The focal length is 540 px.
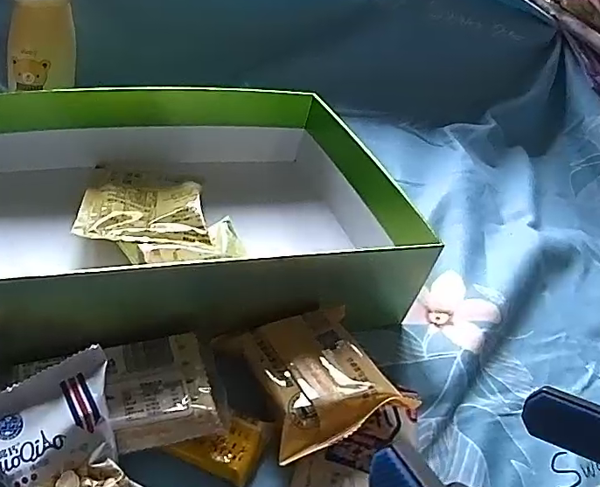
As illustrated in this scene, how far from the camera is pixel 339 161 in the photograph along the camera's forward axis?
0.432 m

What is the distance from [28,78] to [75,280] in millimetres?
316

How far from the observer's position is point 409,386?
1.065ft

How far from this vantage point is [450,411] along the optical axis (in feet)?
1.034

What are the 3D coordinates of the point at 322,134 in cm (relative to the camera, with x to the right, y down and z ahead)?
(2.1, -9.2, 45.2)

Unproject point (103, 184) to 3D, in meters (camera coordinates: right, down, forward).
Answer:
(-0.143, -0.045, 0.375)

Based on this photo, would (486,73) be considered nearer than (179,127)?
No

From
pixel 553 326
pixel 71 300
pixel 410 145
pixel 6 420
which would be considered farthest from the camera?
pixel 410 145

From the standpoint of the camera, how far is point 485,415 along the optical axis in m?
0.322

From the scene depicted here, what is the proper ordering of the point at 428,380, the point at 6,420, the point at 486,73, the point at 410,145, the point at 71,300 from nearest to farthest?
1. the point at 6,420
2. the point at 71,300
3. the point at 428,380
4. the point at 410,145
5. the point at 486,73

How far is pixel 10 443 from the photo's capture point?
0.184 meters

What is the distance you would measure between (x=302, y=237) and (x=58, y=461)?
263 mm

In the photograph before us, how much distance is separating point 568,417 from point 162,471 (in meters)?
0.185

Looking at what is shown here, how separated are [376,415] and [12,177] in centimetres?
31.9

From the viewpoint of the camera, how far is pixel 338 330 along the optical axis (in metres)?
0.299

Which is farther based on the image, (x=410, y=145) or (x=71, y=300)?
(x=410, y=145)

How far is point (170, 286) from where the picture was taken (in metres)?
0.258

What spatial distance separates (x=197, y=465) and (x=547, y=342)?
0.998 feet

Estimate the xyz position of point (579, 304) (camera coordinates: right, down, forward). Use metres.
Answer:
(0.276, 0.050, 0.468)

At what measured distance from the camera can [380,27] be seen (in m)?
0.649

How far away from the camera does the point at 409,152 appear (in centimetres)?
57.6

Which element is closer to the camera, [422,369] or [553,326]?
[422,369]

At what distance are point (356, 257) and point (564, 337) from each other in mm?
243
